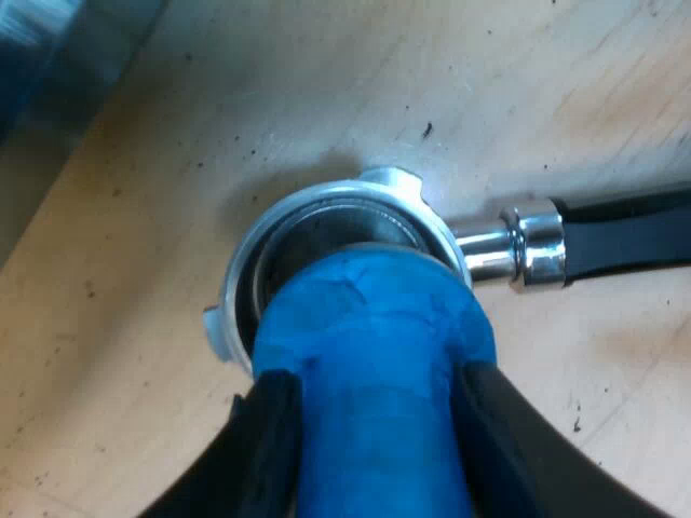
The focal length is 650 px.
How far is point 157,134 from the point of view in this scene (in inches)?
7.14

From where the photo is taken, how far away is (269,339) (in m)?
0.126

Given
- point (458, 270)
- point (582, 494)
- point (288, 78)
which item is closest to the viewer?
point (582, 494)

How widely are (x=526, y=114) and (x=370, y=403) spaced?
121 millimetres

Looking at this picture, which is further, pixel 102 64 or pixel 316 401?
pixel 102 64

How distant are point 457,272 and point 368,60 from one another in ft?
0.231

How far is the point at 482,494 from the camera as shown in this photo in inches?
3.91

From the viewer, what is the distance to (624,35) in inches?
7.59

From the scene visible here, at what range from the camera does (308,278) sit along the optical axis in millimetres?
129

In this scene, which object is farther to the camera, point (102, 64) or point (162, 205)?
point (162, 205)

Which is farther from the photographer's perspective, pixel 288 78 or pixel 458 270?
pixel 288 78

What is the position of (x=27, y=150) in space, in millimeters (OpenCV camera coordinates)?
(-71, -27, 144)

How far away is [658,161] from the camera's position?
20.1cm

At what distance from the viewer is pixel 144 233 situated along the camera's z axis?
0.185m

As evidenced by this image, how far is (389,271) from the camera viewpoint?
13.0 cm

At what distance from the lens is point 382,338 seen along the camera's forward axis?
0.118 metres

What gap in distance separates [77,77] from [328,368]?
0.088m

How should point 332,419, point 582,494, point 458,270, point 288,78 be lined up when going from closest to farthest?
1. point 582,494
2. point 332,419
3. point 458,270
4. point 288,78

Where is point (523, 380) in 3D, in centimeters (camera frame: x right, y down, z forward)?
(5.3, 3.3, 20.8)

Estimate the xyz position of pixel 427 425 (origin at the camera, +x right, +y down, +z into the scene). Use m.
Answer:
(0.011, 0.023, 0.101)

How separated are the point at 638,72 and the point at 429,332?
12.3 cm

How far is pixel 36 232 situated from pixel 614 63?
172 millimetres

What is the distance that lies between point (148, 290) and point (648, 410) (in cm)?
16.2
